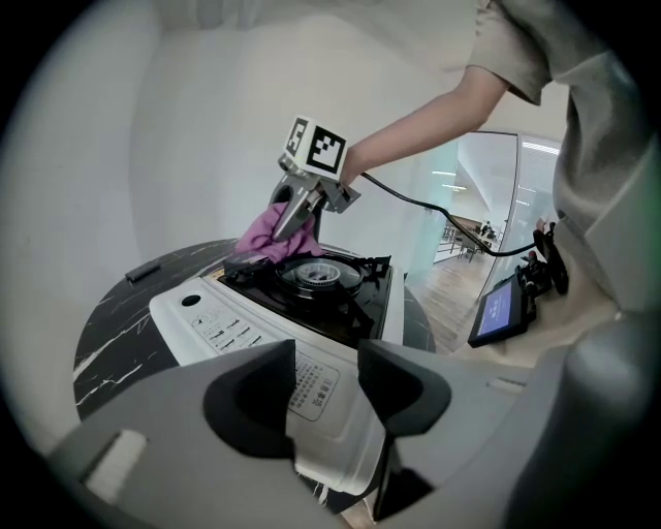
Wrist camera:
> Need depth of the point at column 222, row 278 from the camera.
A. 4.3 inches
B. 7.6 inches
B. 7.6 inches
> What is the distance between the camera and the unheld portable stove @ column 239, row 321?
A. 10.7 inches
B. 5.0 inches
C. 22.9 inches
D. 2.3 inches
B. 5.0 inches
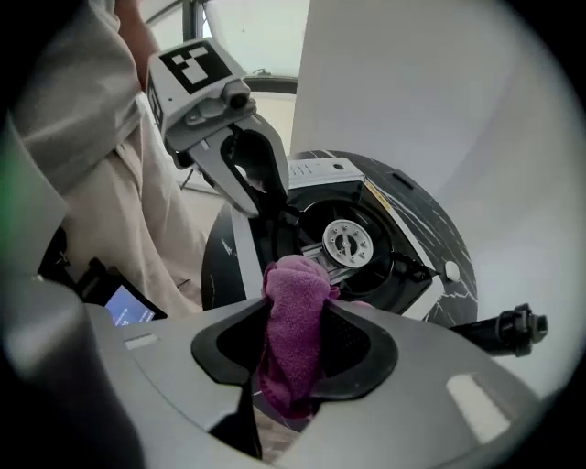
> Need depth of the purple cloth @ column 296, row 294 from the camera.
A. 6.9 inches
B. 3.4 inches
B. 3.4 inches
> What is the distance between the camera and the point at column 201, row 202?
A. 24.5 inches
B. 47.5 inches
B. 47.5 inches
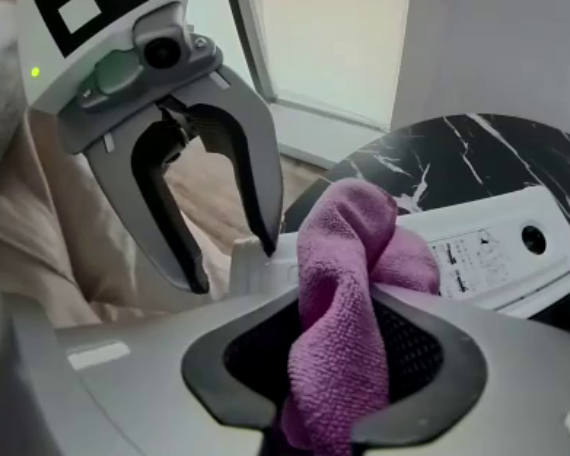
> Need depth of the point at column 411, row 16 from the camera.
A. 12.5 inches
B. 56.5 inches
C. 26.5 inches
A. 12.5 inches
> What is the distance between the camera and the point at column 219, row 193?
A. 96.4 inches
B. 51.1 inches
B. 51.1 inches
